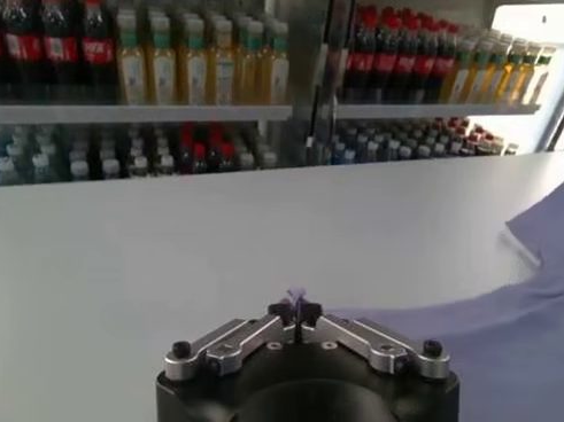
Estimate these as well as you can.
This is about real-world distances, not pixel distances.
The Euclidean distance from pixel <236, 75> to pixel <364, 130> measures 55.2 cm.
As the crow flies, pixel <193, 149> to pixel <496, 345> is 87.0 cm.
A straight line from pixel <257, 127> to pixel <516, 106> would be 90.5 cm long.
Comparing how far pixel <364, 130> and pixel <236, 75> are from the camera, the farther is pixel <364, 130>.
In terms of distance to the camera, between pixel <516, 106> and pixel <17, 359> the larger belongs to pixel <516, 106>.
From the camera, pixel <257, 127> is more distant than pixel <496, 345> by 100.7 cm.
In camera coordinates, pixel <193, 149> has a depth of 101.6 cm.
